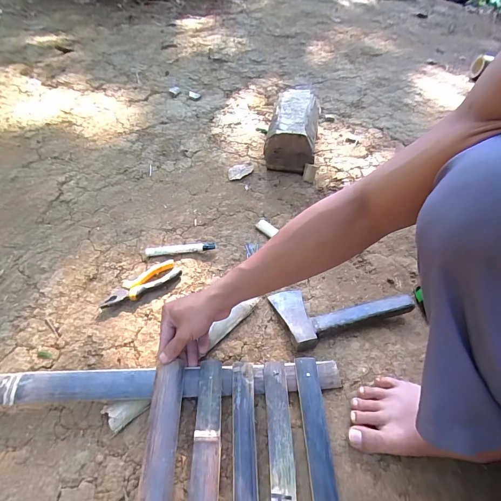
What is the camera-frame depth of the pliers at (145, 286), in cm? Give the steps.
Edges: (100, 308), (177, 267)
Real size across the view: about 16.8 cm
Size in the image = sqrt((177 - 100)^2 + (308 - 267)^2) = 87 px
Focal length: about 320 px
Distance = focal length * real size / size in the image = 320 * 16.8 / 87 = 61.8 cm
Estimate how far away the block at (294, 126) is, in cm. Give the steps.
Edges: (296, 88), (287, 171)
Real size across the view: about 24.2 cm
Size in the image = sqrt((296 - 287)^2 + (171 - 88)^2) = 83 px
Distance = focal length * real size / size in the image = 320 * 24.2 / 83 = 93.3 cm
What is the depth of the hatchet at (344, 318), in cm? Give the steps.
Edges: (291, 340), (412, 295)
Real size across the view: about 24.7 cm
Size in the image = sqrt((412 - 291)^2 + (340 - 295)^2) = 129 px
Distance = focal length * real size / size in the image = 320 * 24.7 / 129 = 61.3 cm
